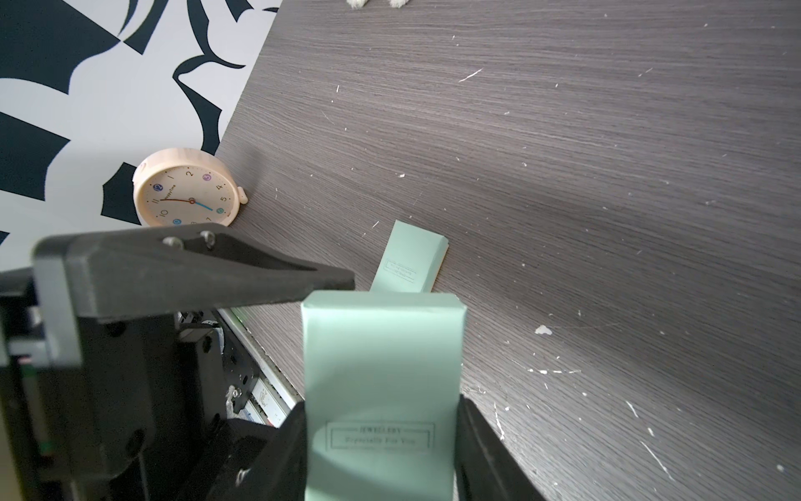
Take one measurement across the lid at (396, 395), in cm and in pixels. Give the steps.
True span ≈ 4.6 cm
Opposite edges: (305, 395), (459, 395)
Span in pixels = 459 - 305 = 154 px
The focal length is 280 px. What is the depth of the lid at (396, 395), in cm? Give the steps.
Depth = focal length · true span / span in pixels = 280 · 4.6 / 154 = 8.4 cm
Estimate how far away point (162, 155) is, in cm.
35.2
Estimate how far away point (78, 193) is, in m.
0.465
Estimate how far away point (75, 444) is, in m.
0.084
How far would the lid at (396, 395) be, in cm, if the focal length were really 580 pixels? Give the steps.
Depth = focal length · true span / span in pixels = 580 · 4.6 / 154 = 17.3 cm
